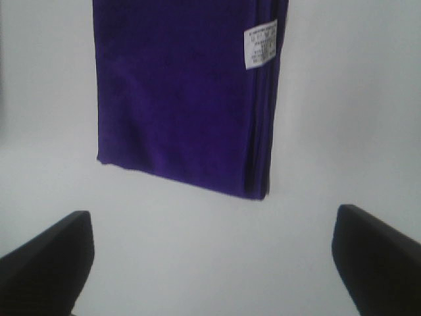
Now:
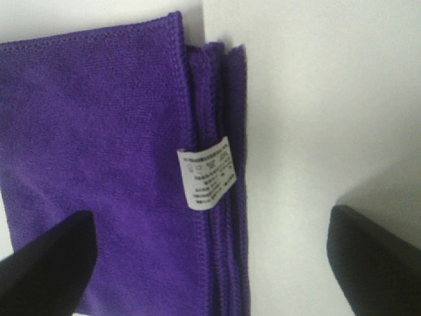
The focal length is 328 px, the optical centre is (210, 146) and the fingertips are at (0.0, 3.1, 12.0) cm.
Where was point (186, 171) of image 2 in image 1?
[249, 41]
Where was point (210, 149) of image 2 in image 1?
[267, 23]
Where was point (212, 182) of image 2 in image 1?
[265, 47]
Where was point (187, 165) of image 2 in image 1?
[250, 37]
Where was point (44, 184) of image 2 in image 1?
[137, 72]
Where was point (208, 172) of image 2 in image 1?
[264, 39]
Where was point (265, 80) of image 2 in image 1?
out of view
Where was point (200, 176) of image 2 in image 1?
[259, 41]
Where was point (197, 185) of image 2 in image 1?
[255, 48]
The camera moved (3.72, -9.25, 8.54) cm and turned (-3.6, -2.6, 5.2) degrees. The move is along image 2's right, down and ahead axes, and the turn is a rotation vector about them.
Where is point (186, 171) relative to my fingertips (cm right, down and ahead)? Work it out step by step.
Match in image 1: (249, 41)
Lens distortion: small
Corrected for the turn = (249, 41) rotated by (3.6, 2.6, -5.2) degrees = (254, 13)
Shift in y = 13 − 171 = -158 px
Pixels from centre = 13 − 146 = -133 px
Depth = (focal length × move down − pixels from centre × move ahead) / shift = (328 × (-9.25) − (-133) × 8.54) / (-158) = (-3034 − (-1135.82)) / (-158) = -1898.18 / (-158) = 12.0 cm
Right of the camera = (x − centre x) × depth / focal length = (186 − 210) × 12.0 / 328 = -0.9 cm
Down from the camera = (y − centre y) × depth / focal length = (171 − 146) × 12.0 / 328 = 0.9 cm
Offset = (right, down, depth) − fingertips = (-0.9, 0.9, 12.0) − (0.0, 3.1, 12.0) = (-0.9, -2.2, 0.0) cm
Would closing now pinch that exact spot? no
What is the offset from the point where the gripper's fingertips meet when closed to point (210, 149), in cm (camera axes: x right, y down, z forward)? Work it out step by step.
Match in image 1: (267, 23)
Lens distortion: small
Corrected for the turn = (267, 23) rotated by (3.6, 2.6, -5.2) degrees = (271, -8)
Shift in y = -8 − 149 = -157 px
Pixels from centre = -8 − 146 = -154 px
Depth = (focal length × move down − pixels from centre × move ahead) / shift = (328 × (-9.25) − (-154) × 8.54) / (-157) = (-3034 − (-1315.16)) / (-157) = -1718.84 / (-157) = 10.9 cm
Right of the camera = (x − centre x) × depth / focal length = (210 − 210) × 10.9 / 328 = 0.0 cm
Down from the camera = (y − centre y) × depth / focal length = (149 − 146) × 10.9 / 328 = 0.1 cm
Offset = (right, down, depth) − fingertips = (0.0, 0.1, 10.9) − (0.0, 3.1, 12.0) = (0.0, -3.0, -1.1) cm
Would closing now pinch that exact spot? no
